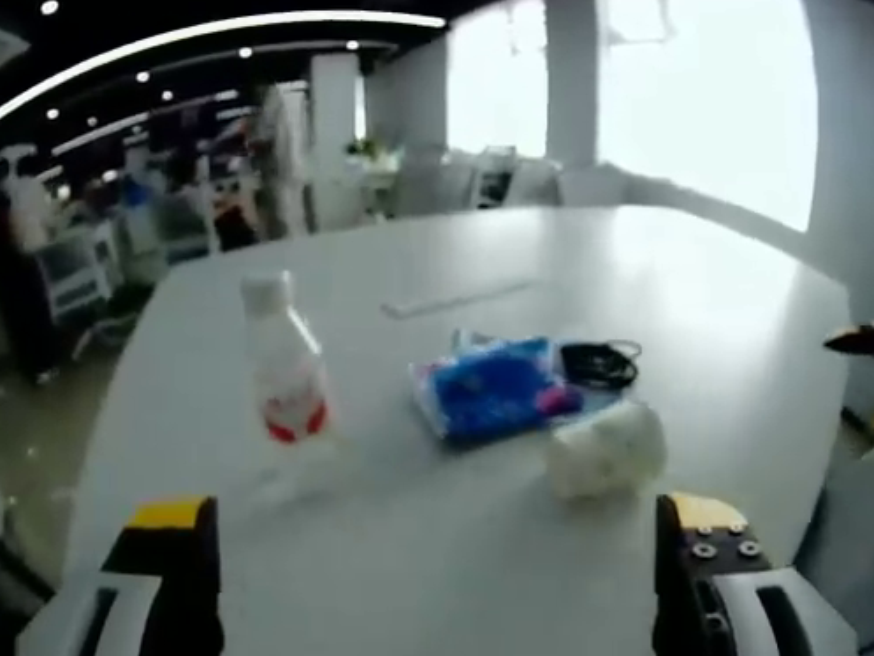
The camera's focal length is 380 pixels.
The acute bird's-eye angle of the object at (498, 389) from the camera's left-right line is 16°.
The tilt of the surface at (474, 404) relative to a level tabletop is 20°.
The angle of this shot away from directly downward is 61°.
